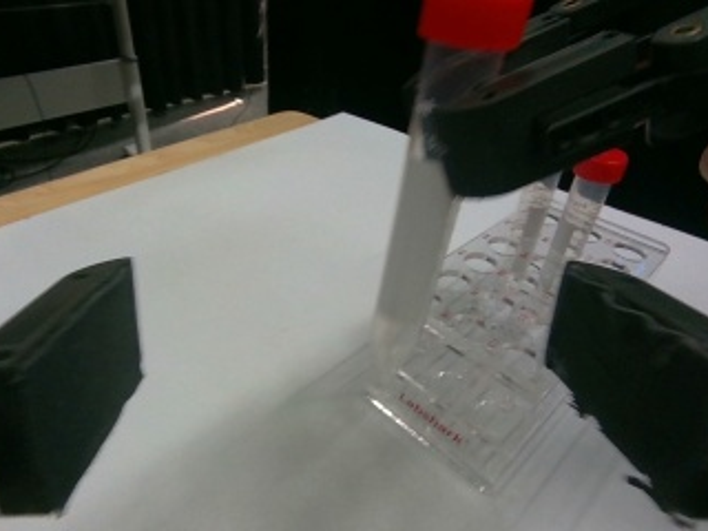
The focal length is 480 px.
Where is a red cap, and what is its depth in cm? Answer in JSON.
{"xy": [472, 25], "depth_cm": 9.9}
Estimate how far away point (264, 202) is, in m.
0.440
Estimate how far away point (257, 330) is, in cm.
30.6
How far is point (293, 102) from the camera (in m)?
1.511
